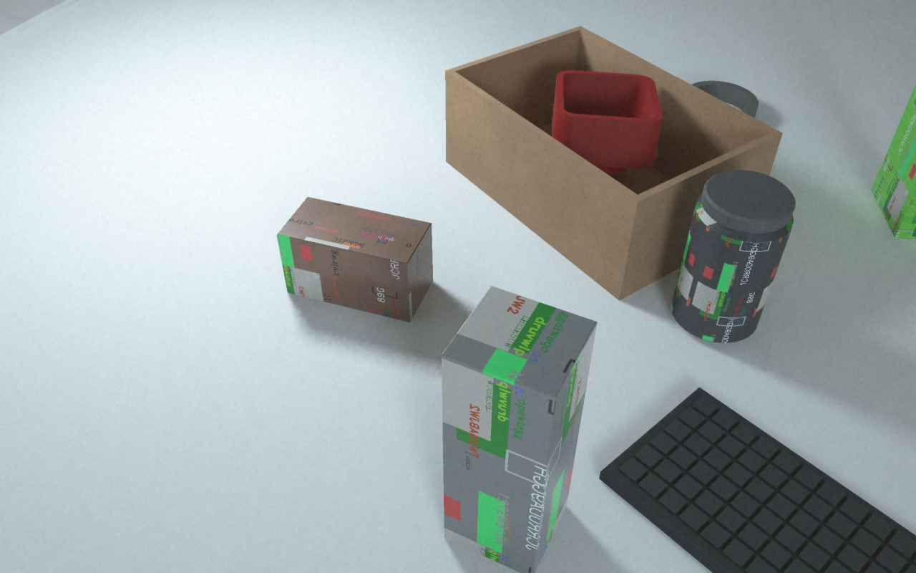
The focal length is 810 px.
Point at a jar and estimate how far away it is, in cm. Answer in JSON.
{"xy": [732, 255], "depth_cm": 67.8}
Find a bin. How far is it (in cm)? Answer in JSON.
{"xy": [607, 132], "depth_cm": 80.6}
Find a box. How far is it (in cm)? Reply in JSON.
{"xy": [512, 425], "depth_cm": 47.8}
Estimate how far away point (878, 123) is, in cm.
104.5
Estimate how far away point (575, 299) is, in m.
0.796
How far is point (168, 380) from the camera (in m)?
0.717
